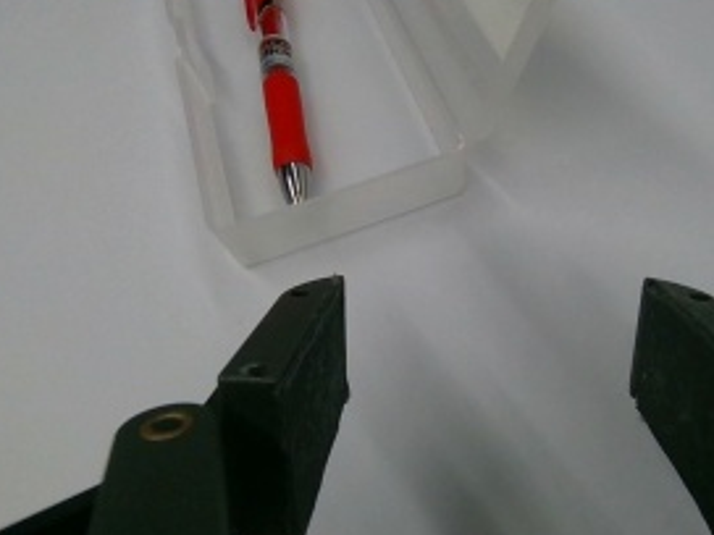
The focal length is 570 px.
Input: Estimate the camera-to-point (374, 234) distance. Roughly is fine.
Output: Around 17 cm.
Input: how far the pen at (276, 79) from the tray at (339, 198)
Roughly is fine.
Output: Around 6 cm.
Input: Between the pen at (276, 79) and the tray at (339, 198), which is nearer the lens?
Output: The tray.
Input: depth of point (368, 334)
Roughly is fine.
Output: Around 15 cm.
